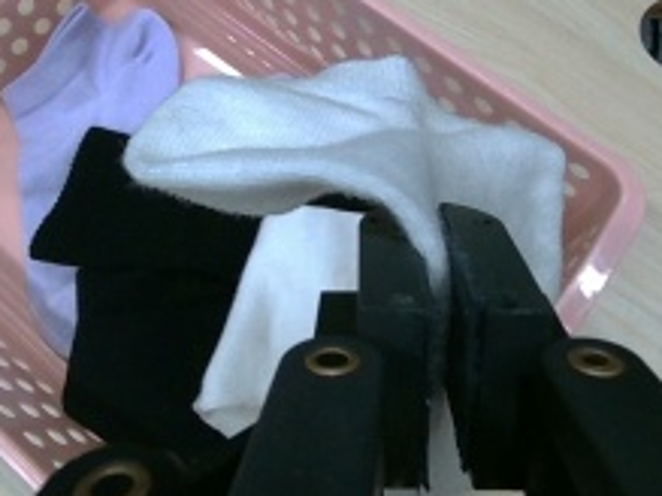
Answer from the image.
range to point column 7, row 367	27.1 cm.
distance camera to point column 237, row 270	28.0 cm.
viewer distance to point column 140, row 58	34.0 cm.
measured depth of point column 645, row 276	30.1 cm.
